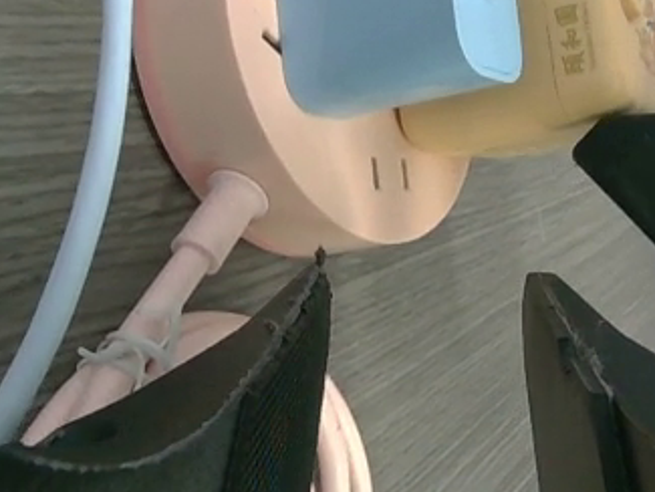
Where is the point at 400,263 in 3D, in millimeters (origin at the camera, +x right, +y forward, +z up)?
(22, 240, -5)

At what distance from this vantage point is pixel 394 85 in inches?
6.02

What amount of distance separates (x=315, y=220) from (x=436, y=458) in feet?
0.352

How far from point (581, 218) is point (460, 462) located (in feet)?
0.522

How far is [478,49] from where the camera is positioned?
14.3cm

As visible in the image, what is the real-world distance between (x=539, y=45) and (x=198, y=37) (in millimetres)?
71

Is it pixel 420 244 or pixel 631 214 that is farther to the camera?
pixel 420 244

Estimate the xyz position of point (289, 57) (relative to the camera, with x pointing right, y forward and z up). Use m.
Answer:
(-0.008, 0.162, 0.038)

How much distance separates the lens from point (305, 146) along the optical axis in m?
0.167

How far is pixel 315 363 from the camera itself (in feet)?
0.420

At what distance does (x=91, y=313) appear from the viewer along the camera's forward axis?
158 millimetres

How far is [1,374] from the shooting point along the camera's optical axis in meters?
0.143

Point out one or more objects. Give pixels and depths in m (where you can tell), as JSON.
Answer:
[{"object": "tan dragon-printed cube", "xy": [591, 5], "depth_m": 0.159}, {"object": "white cable", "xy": [105, 85]}]

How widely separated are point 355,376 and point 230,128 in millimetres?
86

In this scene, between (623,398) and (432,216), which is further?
(432,216)

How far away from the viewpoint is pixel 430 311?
25.1 centimetres

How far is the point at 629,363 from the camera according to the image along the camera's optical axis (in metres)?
0.094

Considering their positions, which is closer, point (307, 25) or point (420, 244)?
point (307, 25)
